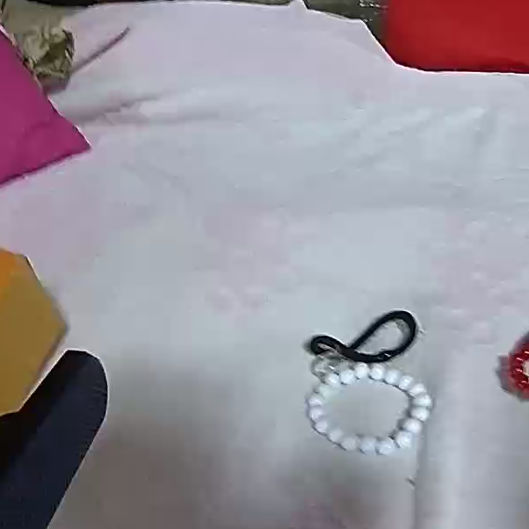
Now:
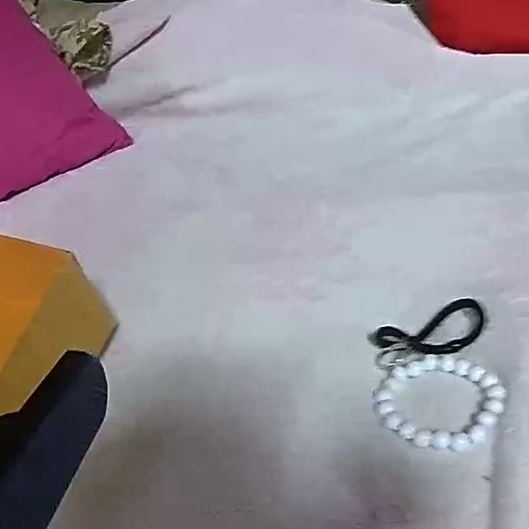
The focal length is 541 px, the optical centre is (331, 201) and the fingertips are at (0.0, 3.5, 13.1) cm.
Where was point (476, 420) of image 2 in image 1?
[402, 427]
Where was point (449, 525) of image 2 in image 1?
[375, 525]
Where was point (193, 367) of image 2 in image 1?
[142, 371]
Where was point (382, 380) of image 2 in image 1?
[315, 387]
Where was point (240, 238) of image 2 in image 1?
[190, 246]
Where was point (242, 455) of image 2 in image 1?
[185, 455]
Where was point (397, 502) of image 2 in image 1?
[326, 502]
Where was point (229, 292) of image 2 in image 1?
[178, 298]
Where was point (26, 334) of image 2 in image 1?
out of view
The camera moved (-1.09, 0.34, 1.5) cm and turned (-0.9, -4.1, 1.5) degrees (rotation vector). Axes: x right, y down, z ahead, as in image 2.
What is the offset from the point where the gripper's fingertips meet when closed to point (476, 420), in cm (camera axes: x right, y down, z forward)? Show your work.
In image 1: (402, 427)
Lens distortion: too large to triangulate
Estimated depth ≈ 24.7 cm
Right of the camera ≈ 7.2 cm
Down from the camera ≈ 10.9 cm
Offset = (right, down, depth) − fingertips = (7.2, 10.9, 24.7) − (0.0, 3.5, 13.1) = (7.2, 7.4, 11.6) cm
Between the fingers? no
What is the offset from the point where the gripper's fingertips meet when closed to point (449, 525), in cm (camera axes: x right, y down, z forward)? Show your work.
In image 1: (375, 525)
Lens distortion: too large to triangulate
Estimated depth ≈ 20.2 cm
Right of the camera ≈ 5.2 cm
Down from the camera ≈ 14.2 cm
Offset = (right, down, depth) − fingertips = (5.2, 14.2, 20.2) − (0.0, 3.5, 13.1) = (5.2, 10.7, 7.1) cm
Between the fingers? no
